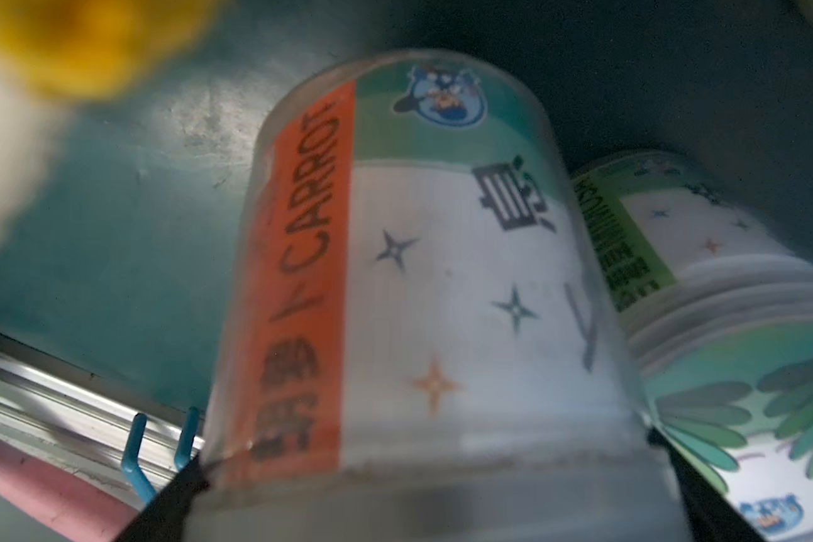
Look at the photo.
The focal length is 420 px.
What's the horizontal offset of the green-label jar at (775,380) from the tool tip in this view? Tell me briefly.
About 2.9 in to the right.
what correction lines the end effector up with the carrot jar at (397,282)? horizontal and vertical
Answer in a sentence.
The move is 0.3 in to the left and 2.0 in up.
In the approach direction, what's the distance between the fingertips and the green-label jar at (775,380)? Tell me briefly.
0.3 in.
